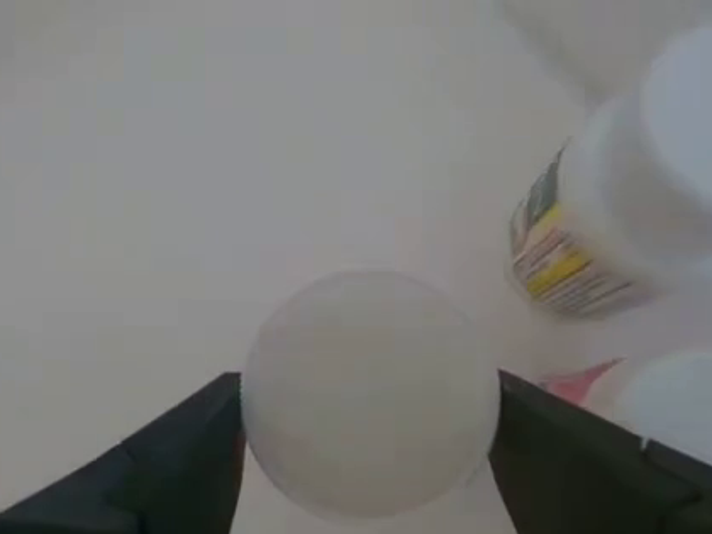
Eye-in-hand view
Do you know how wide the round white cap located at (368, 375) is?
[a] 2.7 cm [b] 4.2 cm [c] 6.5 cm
[b]
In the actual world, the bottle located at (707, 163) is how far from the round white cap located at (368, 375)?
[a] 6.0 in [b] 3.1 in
[b]
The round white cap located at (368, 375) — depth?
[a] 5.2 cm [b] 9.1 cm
[b]
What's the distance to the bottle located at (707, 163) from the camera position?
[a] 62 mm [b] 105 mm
[b]
